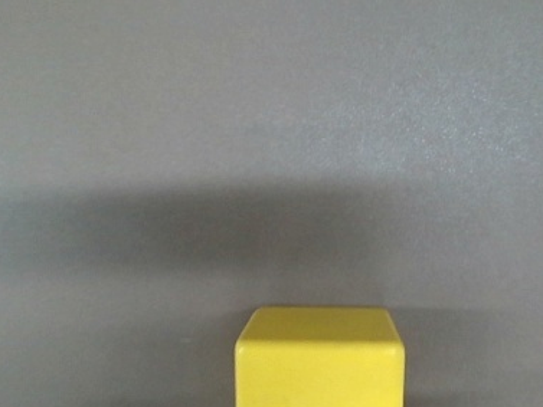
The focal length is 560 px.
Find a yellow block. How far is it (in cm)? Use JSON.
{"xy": [320, 370], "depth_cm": 16.3}
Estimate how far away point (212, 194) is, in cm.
19.6
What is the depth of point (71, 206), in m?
0.20
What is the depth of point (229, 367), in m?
0.21
